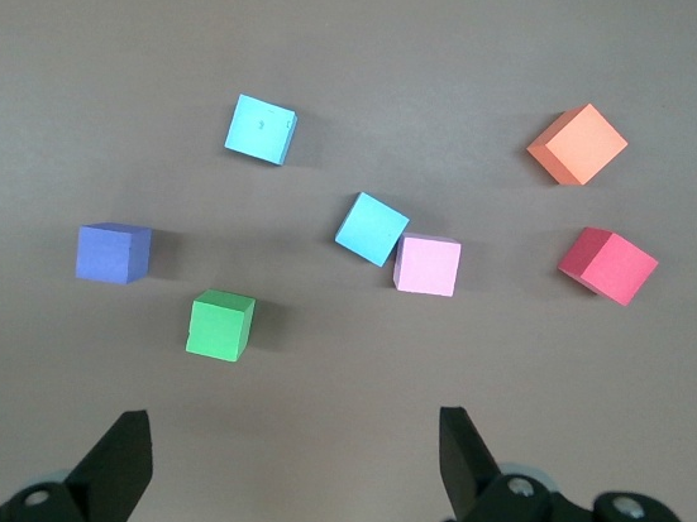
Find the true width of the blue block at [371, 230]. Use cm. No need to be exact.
Looks like 6 centimetres.
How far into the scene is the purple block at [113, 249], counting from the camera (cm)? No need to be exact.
About 54 centimetres.
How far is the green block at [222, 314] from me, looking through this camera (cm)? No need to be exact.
I'd estimate 53 centimetres.
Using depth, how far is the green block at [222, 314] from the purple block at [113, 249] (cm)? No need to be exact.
roughly 14 centimetres
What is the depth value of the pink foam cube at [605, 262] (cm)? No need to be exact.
Close to 52 centimetres.
